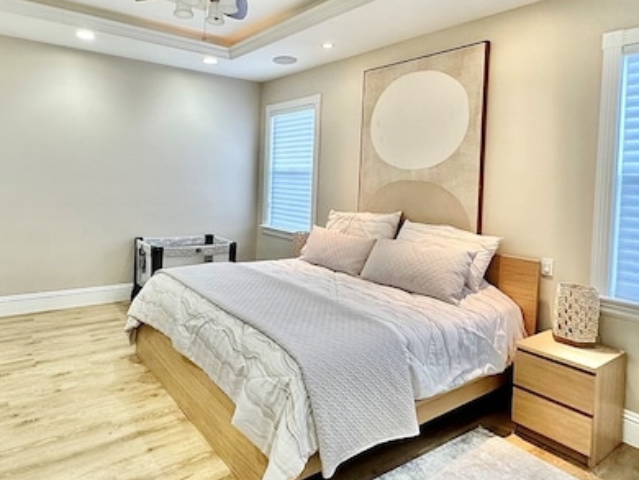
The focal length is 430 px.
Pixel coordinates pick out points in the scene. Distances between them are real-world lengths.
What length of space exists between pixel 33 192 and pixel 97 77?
4.45 feet

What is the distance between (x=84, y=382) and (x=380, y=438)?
2.03 m

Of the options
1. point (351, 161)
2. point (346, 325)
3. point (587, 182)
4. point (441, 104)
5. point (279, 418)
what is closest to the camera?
point (279, 418)

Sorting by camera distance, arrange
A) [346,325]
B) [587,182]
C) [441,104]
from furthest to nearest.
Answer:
[441,104] → [587,182] → [346,325]

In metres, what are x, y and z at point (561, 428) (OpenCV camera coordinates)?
(1.25, 0.97, 2.69)

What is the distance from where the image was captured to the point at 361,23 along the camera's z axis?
3.34 metres

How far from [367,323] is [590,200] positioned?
5.36 feet

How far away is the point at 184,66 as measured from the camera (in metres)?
4.59

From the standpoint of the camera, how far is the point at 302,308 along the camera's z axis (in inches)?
102

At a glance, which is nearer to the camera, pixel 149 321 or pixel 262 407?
pixel 262 407

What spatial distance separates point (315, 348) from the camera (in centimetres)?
209

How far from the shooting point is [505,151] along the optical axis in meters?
3.27

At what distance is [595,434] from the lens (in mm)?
2638

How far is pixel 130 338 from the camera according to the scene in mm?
3395

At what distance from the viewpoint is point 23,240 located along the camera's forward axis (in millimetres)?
3921

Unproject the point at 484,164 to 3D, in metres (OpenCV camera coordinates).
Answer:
(1.19, -0.59, 3.40)

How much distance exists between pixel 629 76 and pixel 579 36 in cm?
39

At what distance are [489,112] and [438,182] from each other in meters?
0.66

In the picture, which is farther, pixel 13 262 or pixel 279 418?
pixel 13 262

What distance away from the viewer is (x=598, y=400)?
2.62 m

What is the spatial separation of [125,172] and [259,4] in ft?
7.69

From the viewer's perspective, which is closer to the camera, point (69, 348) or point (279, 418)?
point (279, 418)

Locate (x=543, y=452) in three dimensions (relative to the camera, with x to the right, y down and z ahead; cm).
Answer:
(118, 113, 276)
